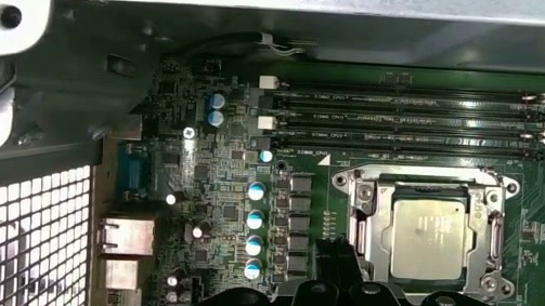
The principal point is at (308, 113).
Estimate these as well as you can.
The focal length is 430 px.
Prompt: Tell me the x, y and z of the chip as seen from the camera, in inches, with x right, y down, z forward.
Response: (2.6, 2.6, 8.9)

